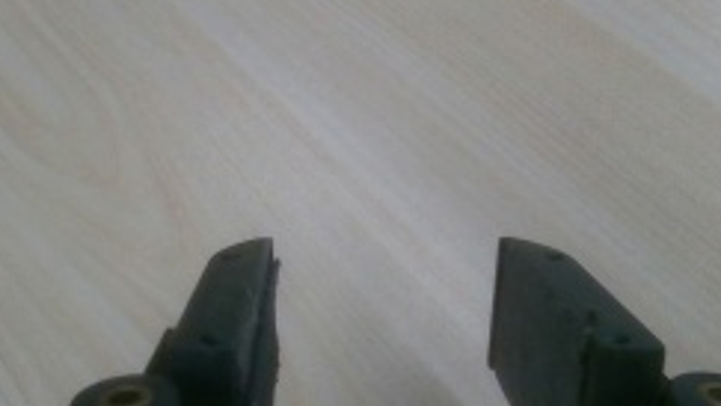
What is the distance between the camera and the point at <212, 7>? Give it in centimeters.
19.3
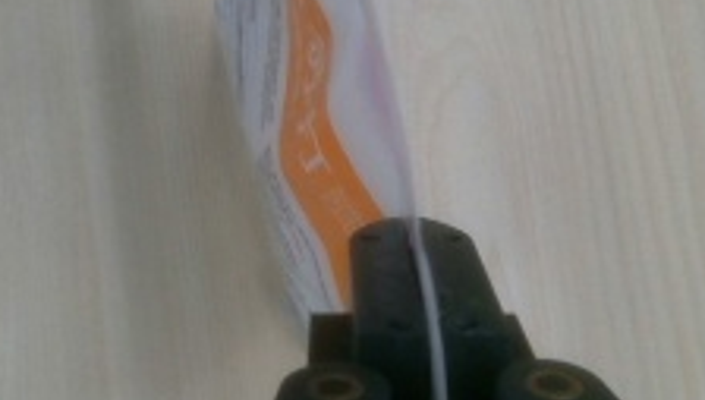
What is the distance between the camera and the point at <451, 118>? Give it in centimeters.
26.9
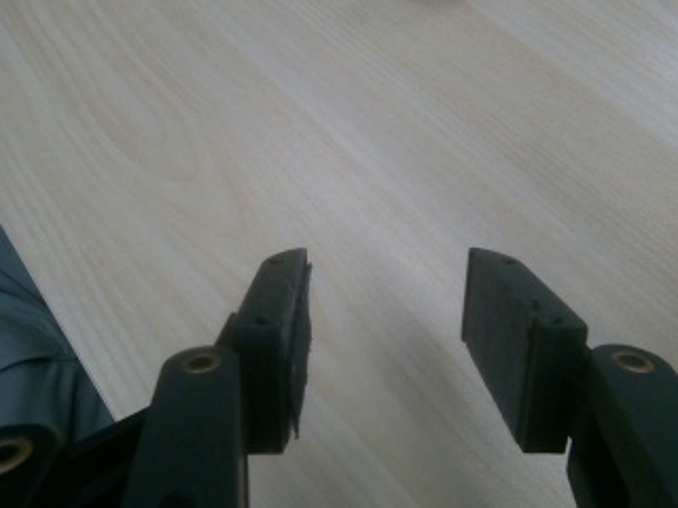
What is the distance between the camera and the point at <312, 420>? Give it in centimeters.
12.9
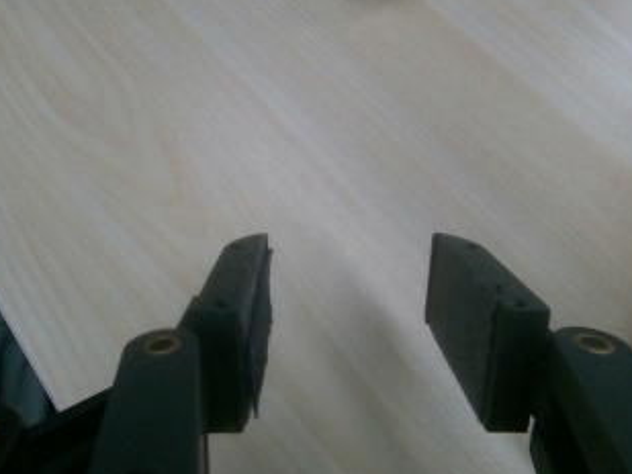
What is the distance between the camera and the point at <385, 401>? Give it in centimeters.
12.5
